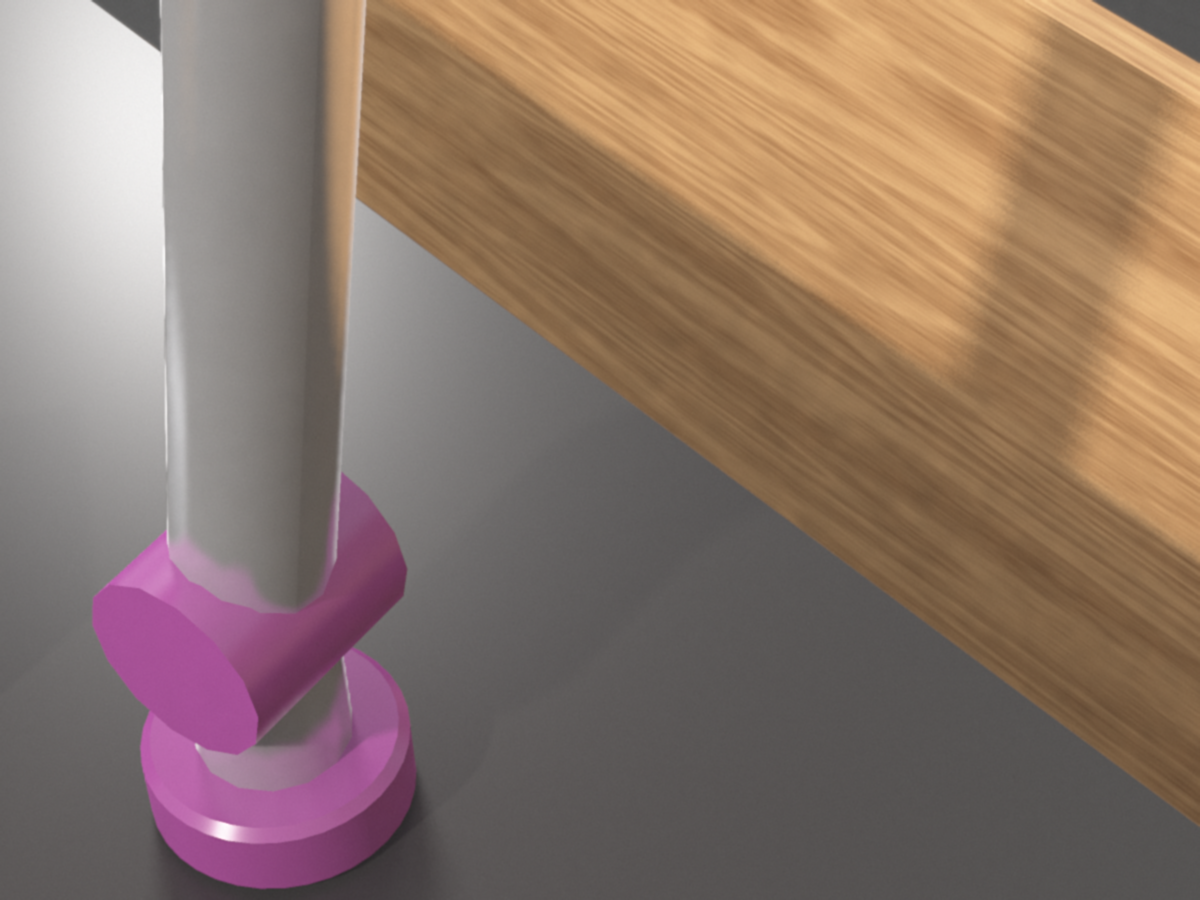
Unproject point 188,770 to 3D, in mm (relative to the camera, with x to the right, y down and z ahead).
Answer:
(-152, 118, 1220)

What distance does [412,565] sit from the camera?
1334 mm

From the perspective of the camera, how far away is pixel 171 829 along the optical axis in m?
1.221

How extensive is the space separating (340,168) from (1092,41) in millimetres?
497

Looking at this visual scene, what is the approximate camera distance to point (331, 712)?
3.940 feet

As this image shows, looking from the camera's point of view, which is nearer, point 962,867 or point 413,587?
point 962,867

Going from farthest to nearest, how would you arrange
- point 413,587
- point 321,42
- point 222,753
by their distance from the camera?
point 413,587 → point 222,753 → point 321,42

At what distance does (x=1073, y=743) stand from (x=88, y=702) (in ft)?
1.252

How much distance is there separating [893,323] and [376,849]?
1.609 feet

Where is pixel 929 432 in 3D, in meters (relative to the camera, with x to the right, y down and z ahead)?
(0.163, -0.009, 1.636)

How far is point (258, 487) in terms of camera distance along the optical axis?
1082 millimetres

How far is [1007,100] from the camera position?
1.447 meters

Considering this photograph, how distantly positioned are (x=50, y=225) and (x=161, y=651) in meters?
0.389

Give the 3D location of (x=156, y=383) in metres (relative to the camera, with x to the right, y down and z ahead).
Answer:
(-0.190, -0.028, 1.414)

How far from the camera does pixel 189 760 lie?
4.012ft

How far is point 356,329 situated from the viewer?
1.433 m

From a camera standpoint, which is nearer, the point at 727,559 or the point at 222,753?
the point at 222,753

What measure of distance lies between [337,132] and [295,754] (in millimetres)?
310

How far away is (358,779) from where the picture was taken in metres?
1.213

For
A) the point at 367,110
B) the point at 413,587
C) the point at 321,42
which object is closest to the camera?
the point at 321,42

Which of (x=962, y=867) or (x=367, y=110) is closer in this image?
(x=962, y=867)

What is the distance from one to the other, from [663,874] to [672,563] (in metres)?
0.155

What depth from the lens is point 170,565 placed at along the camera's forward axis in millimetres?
1140
